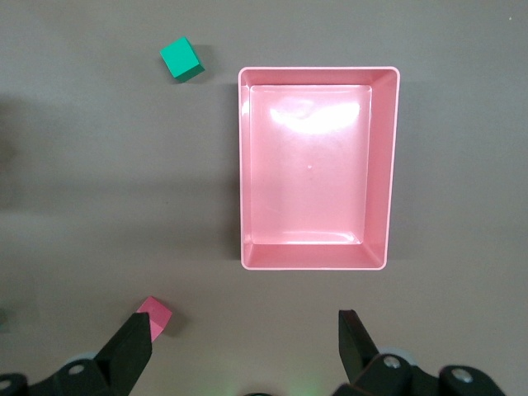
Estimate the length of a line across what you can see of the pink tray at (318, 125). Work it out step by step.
Actual size: about 32.6 cm
Edges: (318, 68), (318, 268)
Size in pixels = 268 - 68 = 200 px
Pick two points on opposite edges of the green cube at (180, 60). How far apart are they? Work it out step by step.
Actual size: about 4.9 cm
Edges: (168, 67), (194, 53)
Size in pixels = sqrt((194 - 168)^2 + (67 - 53)^2) = 30 px
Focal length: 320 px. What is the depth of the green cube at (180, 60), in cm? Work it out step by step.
Depth = focal length * actual size / size in pixels = 320 * 4.9 / 30 = 52.3 cm
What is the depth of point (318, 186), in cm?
60.3
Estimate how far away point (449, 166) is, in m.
0.588
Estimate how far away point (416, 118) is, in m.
0.572
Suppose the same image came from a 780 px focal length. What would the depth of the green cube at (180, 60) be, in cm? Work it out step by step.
Depth = focal length * actual size / size in pixels = 780 * 4.9 / 30 = 127.4 cm
